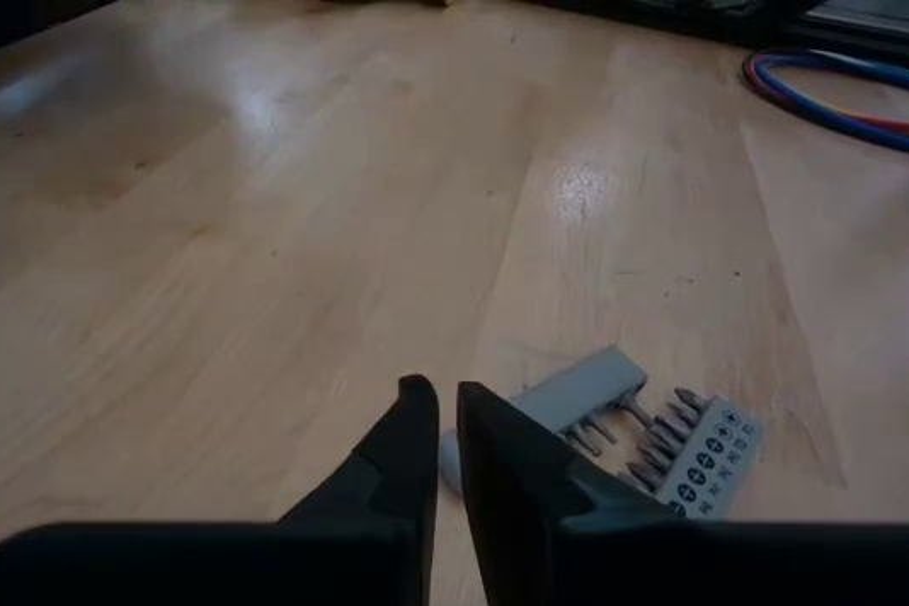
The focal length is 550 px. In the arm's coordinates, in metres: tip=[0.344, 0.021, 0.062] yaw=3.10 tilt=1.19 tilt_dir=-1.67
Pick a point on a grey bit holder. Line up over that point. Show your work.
Grey bit holder: pixel (605, 377)
Spot straight below the gripper: (397, 551)
Gap right in the image ~ 0.073 m
Gap up in the image ~ 0.062 m
Image right, in the arm's axes = (cos(yaw), sin(yaw)) = (cos(3.10), sin(3.10)) = (-0.999, 0.042)
Image up, in the arm's axes = (-sin(yaw), cos(yaw)) = (-0.042, -0.999)
Move = gap right * image right + gap up * image up = 0.073 * (-0.999, 0.042) + 0.062 * (-0.042, -0.999) = (-0.076, -0.059) m
Target = tip + move = (0.344, 0.021) + (-0.076, -0.059) = (0.268, -0.038) m
Distance to move = sqrt((-0.076)**2 + (-0.059)**2) = 0.096 m
Lined up before the move (within 0.02 m)? 0.096 >= 0.02, so no
